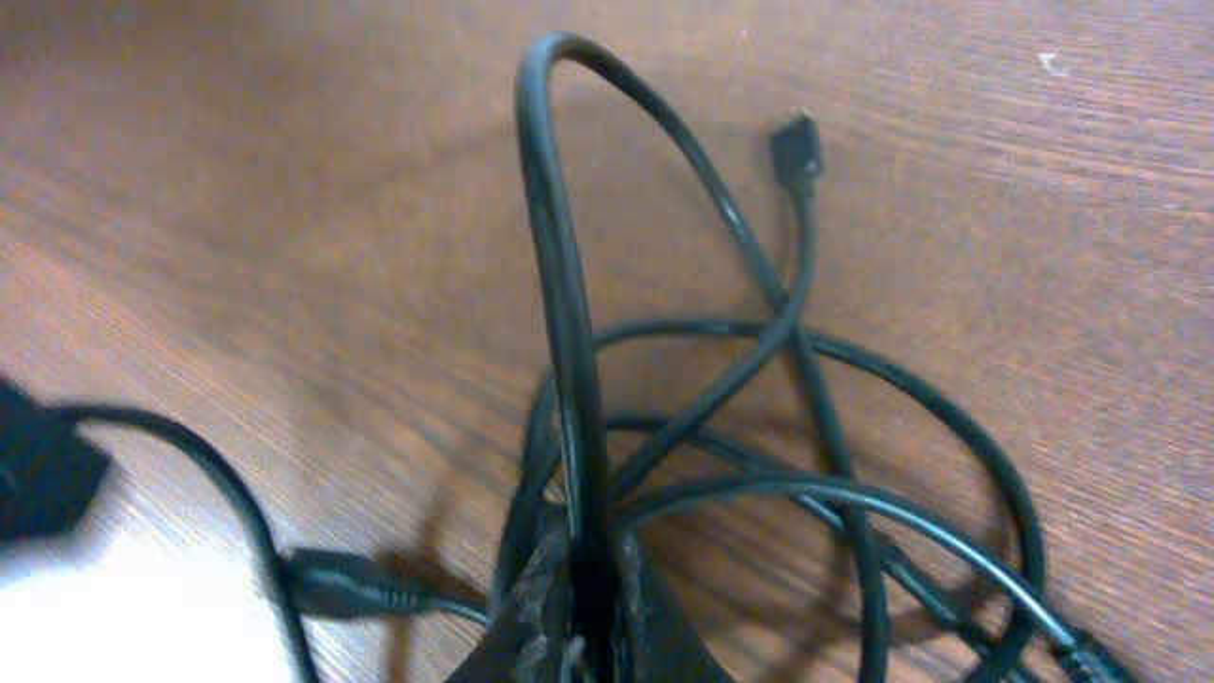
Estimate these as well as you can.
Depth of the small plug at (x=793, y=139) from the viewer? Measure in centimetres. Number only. 22.7
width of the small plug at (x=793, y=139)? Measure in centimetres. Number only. 1.7
